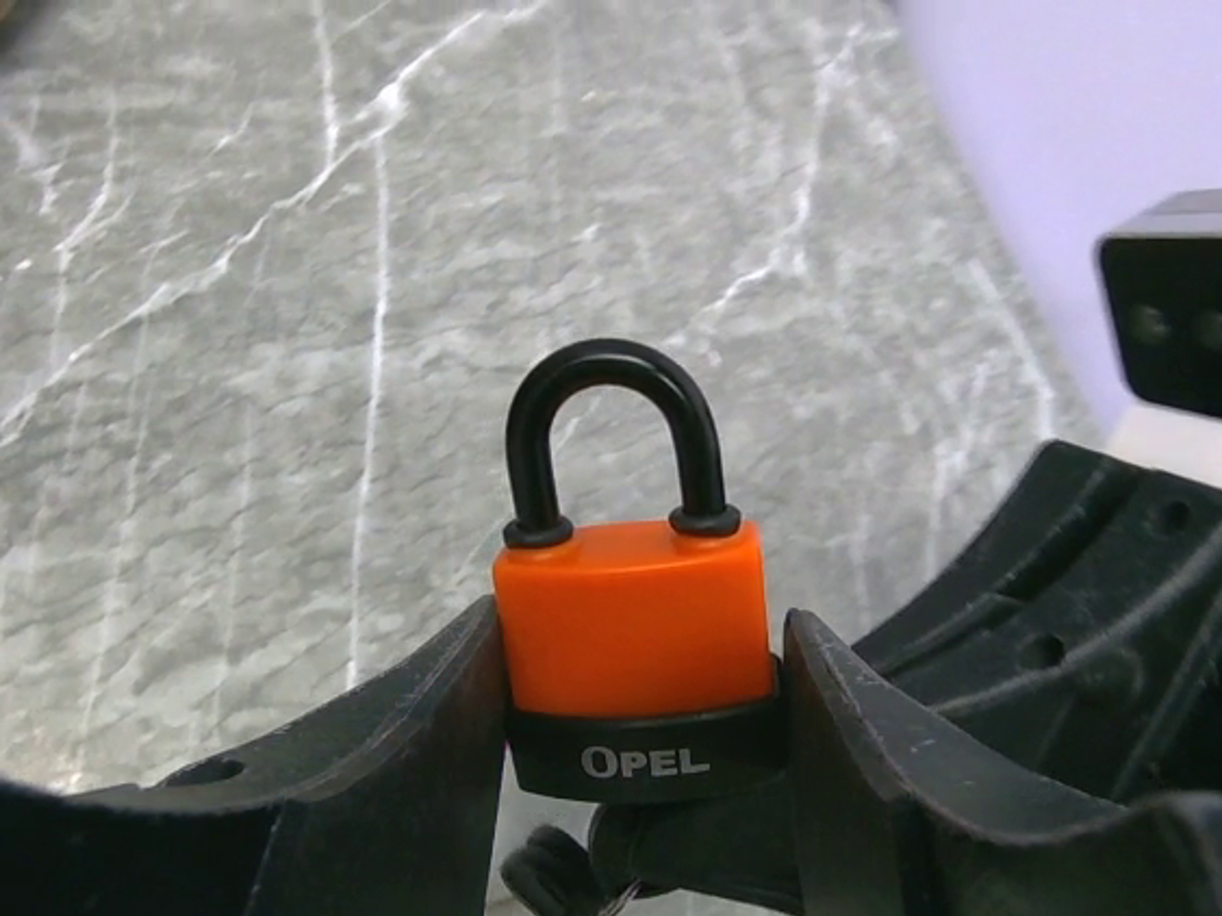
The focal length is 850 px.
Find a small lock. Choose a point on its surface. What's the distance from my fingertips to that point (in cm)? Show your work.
Where the fingertips would meet: pixel (658, 627), depth ≈ 14.9 cm
Small lock: pixel (634, 619), depth ≈ 12.8 cm
Ahead = object depth − fingertip depth = 12.8 − 14.9 = -2.1 cm
Right of the fingertips ≈ -0.3 cm
Down from the fingertips ≈ -0.4 cm
Distance = √(ahead² + right² + down²) = √((-2.1)² + (-0.3)² + (-0.4)²) = 2.2 cm
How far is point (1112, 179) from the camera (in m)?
0.53
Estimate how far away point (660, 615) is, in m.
0.13
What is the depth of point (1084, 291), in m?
0.57
